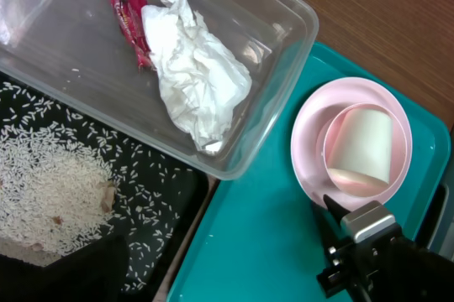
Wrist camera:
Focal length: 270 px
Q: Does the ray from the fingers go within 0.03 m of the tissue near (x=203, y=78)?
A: No
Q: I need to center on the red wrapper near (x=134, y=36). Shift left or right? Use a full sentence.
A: From the hand's current position, the red wrapper near (x=134, y=36) is to the left.
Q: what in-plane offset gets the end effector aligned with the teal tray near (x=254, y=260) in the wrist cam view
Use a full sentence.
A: The gripper is lined up with the teal tray near (x=254, y=260) once it moves 0.008 m left and 0.217 m down.
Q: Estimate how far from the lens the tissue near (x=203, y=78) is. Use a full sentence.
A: The picture puts the tissue near (x=203, y=78) at a depth of 0.300 m.
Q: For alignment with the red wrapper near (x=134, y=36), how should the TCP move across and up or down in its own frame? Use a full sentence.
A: To center the red wrapper near (x=134, y=36) on the tool axis, the gripper moves 0.128 m left and 0.056 m up.
